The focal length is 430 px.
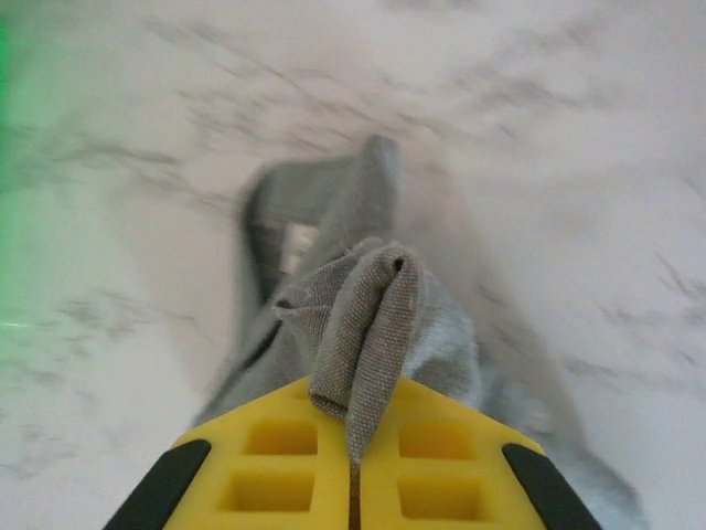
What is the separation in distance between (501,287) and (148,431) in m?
0.235

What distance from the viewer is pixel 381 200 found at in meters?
0.233

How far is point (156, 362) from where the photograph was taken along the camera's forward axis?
0.282 m

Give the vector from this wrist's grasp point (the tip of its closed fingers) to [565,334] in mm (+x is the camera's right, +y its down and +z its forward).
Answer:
(98, 3, 104)

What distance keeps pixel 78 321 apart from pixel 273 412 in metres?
0.304

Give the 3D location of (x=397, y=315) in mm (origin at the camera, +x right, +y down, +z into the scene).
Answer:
(7, 8, 67)

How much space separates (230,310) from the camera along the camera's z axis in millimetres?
267

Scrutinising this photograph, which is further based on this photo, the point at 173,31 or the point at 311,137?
the point at 173,31

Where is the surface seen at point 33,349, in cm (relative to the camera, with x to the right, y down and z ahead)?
(-24.3, 6.6, 32.6)

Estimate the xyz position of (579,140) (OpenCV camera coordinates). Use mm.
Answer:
(111, -60, 209)

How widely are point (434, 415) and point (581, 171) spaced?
0.588ft

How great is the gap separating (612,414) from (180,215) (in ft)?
0.893

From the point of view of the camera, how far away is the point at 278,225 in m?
0.260

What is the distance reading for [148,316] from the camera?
0.290 m

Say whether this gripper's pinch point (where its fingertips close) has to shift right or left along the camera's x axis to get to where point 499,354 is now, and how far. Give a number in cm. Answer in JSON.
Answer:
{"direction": "right", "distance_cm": 7.0}

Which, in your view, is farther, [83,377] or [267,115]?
[83,377]

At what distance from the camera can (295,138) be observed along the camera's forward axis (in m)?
0.268

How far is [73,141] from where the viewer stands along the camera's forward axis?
1.130 feet

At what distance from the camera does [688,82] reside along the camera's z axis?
195mm

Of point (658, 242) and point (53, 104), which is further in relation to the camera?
point (53, 104)

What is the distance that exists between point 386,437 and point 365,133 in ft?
0.692

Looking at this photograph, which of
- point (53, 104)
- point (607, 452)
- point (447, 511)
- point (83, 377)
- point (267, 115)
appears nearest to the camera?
point (447, 511)

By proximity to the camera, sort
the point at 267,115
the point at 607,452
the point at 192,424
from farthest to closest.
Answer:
the point at 267,115
the point at 192,424
the point at 607,452

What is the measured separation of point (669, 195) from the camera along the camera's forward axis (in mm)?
192

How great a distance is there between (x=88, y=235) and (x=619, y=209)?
1.132 ft

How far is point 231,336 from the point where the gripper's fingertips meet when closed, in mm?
185

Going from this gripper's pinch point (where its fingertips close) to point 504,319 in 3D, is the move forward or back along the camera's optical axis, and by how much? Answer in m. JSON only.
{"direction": "forward", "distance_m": 0.114}
